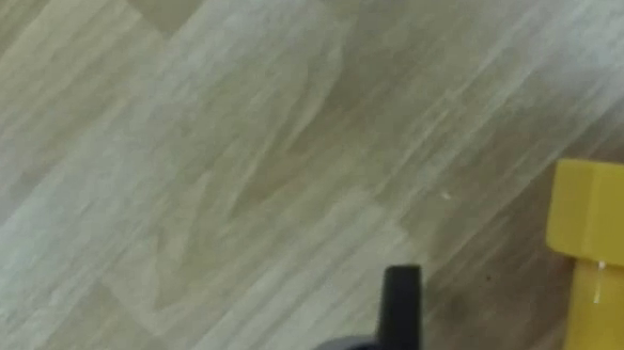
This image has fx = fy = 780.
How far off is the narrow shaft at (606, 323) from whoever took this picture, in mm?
The narrow shaft at (606, 323) sits about 144 mm away.
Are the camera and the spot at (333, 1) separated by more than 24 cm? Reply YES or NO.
NO
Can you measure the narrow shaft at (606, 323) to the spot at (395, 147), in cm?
Somewhere around 6.1 cm.
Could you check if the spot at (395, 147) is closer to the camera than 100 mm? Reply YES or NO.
NO
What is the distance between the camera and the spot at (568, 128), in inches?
Roughly 6.5 in.
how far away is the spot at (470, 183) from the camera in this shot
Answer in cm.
Estimated at 17.2 cm.
